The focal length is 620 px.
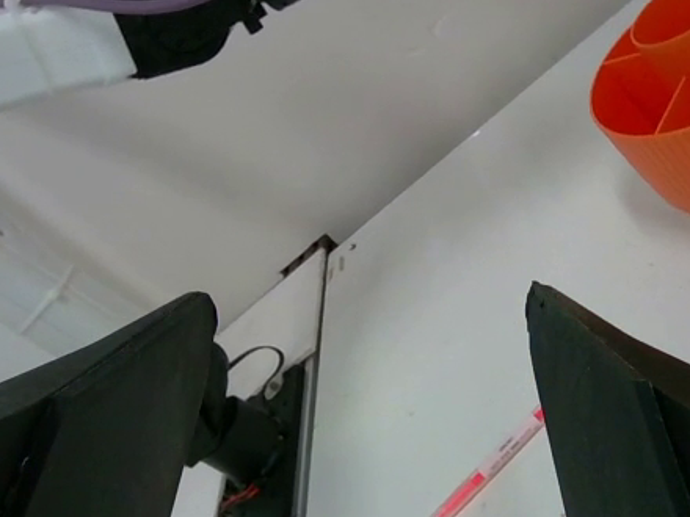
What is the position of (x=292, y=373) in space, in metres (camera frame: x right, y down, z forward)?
(-0.053, 0.118, 0.654)

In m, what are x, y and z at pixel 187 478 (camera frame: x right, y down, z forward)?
(-0.172, 0.242, 0.710)

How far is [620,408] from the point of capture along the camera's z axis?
0.088 m

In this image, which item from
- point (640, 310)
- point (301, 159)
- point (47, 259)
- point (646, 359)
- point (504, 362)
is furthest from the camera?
point (301, 159)

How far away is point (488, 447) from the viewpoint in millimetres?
398

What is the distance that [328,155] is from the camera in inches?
30.03

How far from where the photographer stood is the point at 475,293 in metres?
0.508

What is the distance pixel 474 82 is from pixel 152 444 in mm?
655

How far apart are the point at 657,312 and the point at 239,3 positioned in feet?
1.014

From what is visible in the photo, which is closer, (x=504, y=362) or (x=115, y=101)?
(x=504, y=362)

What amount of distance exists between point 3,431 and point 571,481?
0.302 feet

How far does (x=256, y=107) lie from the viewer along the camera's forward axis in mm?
733

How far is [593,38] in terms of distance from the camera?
615mm

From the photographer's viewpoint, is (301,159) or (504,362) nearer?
(504,362)

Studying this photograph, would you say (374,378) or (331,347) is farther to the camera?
(331,347)

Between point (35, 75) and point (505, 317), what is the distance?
13.98 inches

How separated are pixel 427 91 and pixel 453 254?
234 millimetres

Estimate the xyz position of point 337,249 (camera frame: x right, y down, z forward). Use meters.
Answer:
(-0.008, -0.011, 0.784)

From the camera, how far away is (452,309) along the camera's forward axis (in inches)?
20.56

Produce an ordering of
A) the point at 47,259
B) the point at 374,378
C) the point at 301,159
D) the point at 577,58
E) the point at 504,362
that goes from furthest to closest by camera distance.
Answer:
the point at 301,159, the point at 577,58, the point at 374,378, the point at 47,259, the point at 504,362

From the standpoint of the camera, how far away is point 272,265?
0.863 metres

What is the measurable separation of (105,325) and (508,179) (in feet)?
1.219

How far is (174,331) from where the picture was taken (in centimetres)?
12.5
